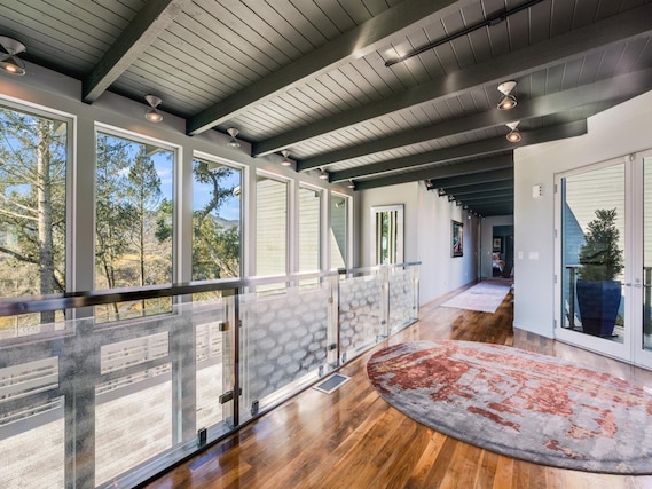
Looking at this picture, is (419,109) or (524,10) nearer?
(524,10)

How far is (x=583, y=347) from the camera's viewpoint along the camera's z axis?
424 cm

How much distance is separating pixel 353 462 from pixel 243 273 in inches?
128

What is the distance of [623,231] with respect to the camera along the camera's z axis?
3845 mm

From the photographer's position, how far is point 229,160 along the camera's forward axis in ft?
14.8

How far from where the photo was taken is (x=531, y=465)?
194 centimetres

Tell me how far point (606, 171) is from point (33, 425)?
582 centimetres

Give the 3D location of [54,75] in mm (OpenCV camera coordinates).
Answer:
(-2458, -1532, 2678)

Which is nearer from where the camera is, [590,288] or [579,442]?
[579,442]

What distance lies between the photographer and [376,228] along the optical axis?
297 inches

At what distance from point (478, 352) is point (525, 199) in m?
2.71

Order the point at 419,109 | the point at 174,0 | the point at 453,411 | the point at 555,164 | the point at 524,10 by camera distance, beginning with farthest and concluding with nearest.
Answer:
the point at 555,164
the point at 419,109
the point at 453,411
the point at 524,10
the point at 174,0

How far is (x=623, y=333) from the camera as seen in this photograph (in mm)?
3812

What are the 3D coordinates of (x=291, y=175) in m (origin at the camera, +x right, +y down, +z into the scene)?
(-0.65, -1.27, 5.68)

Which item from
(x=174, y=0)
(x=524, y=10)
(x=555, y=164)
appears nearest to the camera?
(x=174, y=0)

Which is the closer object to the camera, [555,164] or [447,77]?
[447,77]

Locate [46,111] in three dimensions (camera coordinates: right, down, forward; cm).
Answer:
(-259, -123, 274)

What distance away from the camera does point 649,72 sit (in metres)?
2.92

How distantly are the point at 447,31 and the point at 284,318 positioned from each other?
257 cm

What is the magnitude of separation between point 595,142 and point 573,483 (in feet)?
13.2

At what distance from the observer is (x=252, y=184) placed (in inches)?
190

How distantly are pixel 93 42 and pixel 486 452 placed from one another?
4.09 meters

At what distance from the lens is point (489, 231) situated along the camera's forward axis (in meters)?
13.6
